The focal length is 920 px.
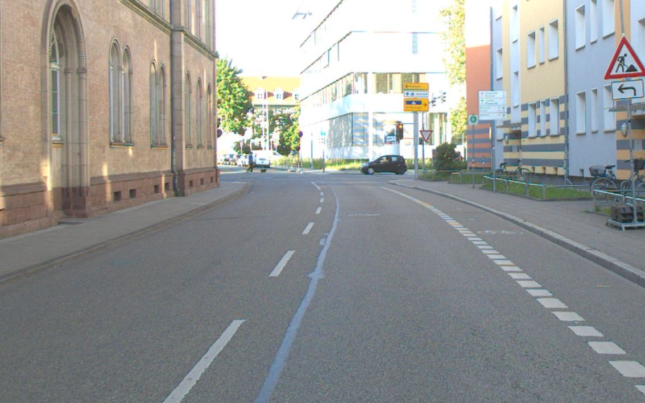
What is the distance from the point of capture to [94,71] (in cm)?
2372

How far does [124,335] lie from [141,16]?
22386mm

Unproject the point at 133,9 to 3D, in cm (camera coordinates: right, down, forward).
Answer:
(-564, -549, 2796)

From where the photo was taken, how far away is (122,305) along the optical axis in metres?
9.84

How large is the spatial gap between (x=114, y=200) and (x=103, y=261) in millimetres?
11359

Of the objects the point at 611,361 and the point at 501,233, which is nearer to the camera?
the point at 611,361

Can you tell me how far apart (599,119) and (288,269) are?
1914 cm

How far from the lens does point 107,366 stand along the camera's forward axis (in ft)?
23.1

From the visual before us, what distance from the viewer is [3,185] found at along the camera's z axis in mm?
17543

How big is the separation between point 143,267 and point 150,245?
3545 mm

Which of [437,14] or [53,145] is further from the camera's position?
[437,14]

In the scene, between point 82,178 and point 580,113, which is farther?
point 580,113

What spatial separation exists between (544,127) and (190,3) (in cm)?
1488

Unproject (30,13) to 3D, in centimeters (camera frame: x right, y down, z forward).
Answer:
(-585, -363, 1903)

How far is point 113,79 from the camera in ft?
87.2

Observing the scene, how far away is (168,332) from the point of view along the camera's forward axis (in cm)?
820

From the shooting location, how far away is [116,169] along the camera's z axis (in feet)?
86.1

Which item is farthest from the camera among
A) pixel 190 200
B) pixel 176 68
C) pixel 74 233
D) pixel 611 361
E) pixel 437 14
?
pixel 437 14

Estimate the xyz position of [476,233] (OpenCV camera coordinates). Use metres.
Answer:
(2.87, 0.58, 16.90)

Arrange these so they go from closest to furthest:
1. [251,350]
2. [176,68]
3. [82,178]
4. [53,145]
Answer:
[251,350] < [53,145] < [82,178] < [176,68]

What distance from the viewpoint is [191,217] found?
24.0 m

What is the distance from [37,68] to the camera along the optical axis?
64.1ft

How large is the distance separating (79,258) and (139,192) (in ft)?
44.0
